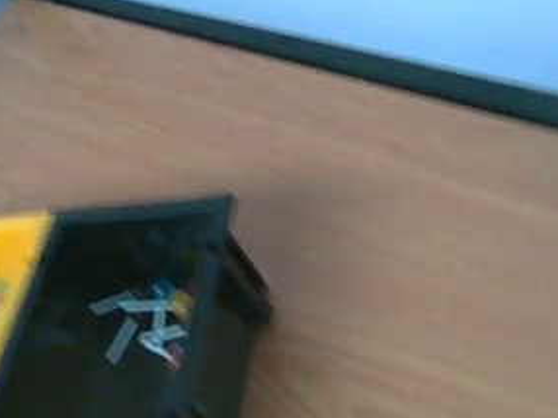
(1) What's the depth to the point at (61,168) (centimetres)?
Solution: 59.9 centimetres
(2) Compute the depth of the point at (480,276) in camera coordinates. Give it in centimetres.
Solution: 41.0 centimetres
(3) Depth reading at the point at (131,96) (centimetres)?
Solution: 62.1 centimetres
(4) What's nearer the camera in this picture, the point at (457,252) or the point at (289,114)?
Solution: the point at (457,252)
